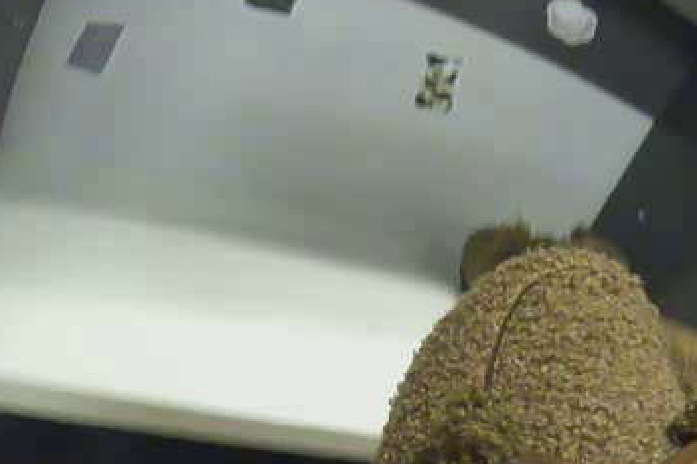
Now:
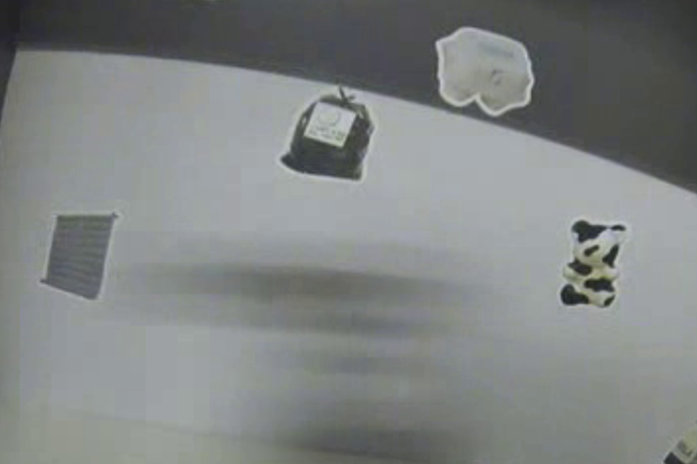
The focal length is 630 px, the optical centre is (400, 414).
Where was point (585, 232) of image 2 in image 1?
[435, 60]
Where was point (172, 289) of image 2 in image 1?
[151, 73]
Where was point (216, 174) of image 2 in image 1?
[198, 6]
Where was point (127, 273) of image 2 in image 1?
[124, 61]
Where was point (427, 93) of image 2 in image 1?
out of view
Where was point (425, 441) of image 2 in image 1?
[309, 195]
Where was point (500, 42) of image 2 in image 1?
out of view
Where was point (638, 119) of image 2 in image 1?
out of view
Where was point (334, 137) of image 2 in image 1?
out of view
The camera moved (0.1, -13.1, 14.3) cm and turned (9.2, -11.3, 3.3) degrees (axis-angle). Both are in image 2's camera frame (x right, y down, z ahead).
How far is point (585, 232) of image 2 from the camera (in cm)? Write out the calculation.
Match in image 1: (435, 60)
Lens distortion: too large to triangulate
Depth ≈ 29.1 cm
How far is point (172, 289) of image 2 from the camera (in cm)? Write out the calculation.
Match in image 1: (151, 73)
Lens distortion: too large to triangulate
Depth ≈ 27.7 cm
